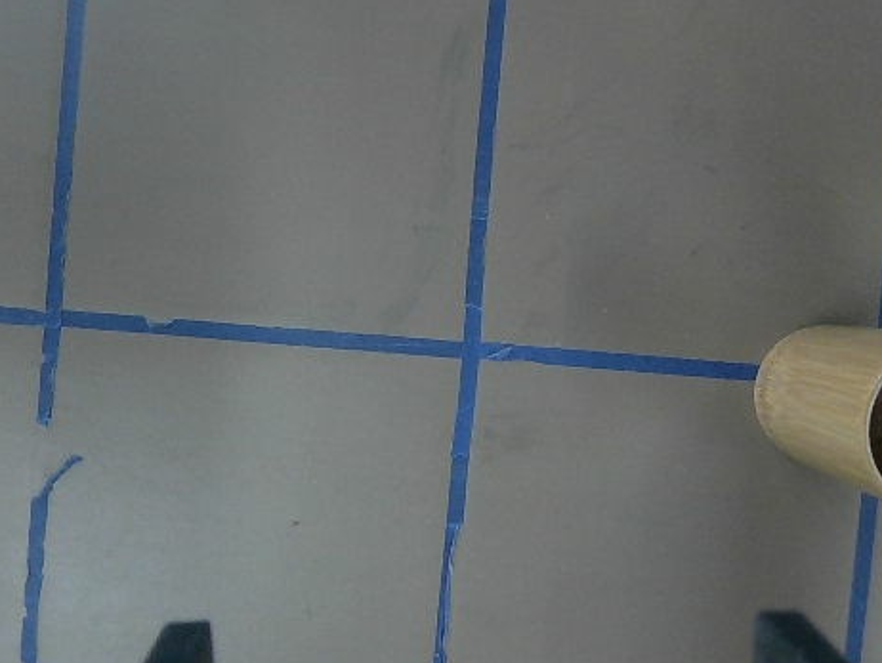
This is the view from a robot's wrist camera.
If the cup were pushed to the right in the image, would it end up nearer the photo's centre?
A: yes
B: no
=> B
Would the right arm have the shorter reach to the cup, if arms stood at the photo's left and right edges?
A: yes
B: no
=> A
